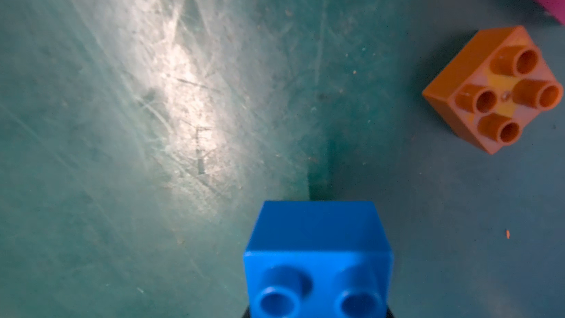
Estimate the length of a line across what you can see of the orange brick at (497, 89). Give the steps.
Actual size ≈ 3.7 cm
Edges: (461, 49), (528, 123)
Size in pixels = √((528 - 461)² + (123 - 49)²) = 100 px
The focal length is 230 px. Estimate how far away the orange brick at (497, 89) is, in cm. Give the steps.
Distance from the camera = focal length · actual size / size in pixels = 230 · 3.7 / 100 = 8.5 cm
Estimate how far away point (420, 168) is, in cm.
11.3
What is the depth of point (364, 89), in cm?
9.7
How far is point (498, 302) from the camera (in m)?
0.152
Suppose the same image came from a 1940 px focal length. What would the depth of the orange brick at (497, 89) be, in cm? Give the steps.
Distance from the camera = focal length · actual size / size in pixels = 1940 · 3.7 / 100 = 71.8 cm
